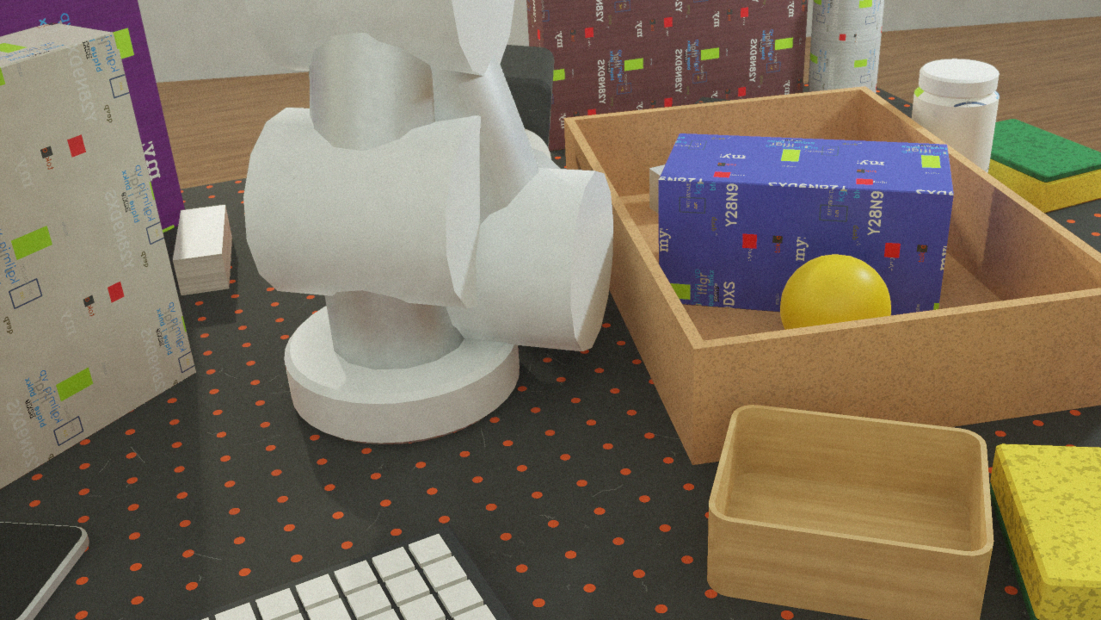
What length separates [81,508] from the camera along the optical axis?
2.018 feet

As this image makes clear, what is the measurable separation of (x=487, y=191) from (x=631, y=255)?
0.397 ft

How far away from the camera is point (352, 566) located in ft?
1.76

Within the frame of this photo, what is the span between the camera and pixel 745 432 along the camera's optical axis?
1.949ft

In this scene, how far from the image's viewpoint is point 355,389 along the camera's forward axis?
2.107 feet

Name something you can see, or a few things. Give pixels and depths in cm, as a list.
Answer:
- block (203, 250): 83.4 cm
- sponge (1044, 166): 88.2 cm

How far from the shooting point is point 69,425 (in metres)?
0.66

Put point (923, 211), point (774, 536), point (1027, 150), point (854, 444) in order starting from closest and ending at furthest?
1. point (774, 536)
2. point (854, 444)
3. point (923, 211)
4. point (1027, 150)

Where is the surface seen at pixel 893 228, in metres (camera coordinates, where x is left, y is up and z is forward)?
(-0.218, 0.052, 0.711)

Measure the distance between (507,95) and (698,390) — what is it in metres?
0.20

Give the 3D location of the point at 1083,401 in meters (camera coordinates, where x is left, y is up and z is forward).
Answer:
(-0.309, -0.053, 0.648)

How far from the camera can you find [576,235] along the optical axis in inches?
24.88

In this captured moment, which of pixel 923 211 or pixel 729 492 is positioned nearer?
pixel 729 492

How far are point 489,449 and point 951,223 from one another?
0.40m

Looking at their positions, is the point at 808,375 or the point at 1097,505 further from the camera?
the point at 808,375

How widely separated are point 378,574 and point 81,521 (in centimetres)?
18.6

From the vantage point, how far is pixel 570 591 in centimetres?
53.9

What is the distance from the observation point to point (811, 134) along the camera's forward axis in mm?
952
